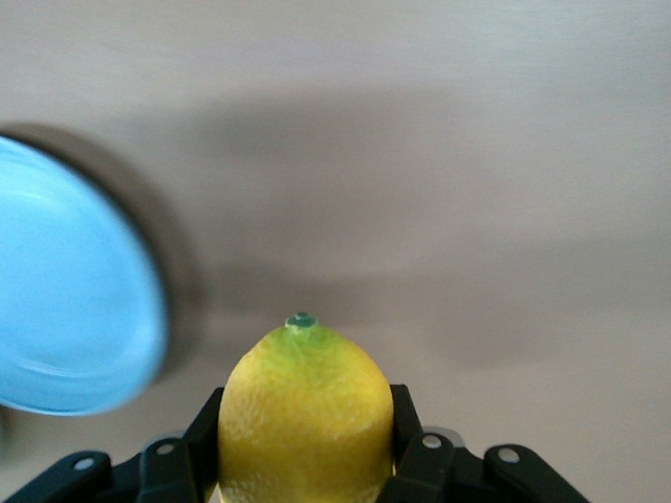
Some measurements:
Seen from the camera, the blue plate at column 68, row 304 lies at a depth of 27.1 cm.
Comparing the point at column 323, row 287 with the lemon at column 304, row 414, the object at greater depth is the point at column 323, row 287.
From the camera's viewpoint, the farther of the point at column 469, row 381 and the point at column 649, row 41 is the point at column 469, row 381.
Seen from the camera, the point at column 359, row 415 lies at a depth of 11.7 cm.
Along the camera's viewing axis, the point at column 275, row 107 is 20.8 cm out.
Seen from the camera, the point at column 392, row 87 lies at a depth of 19.6 cm.
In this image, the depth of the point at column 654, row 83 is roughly 18.1 cm.
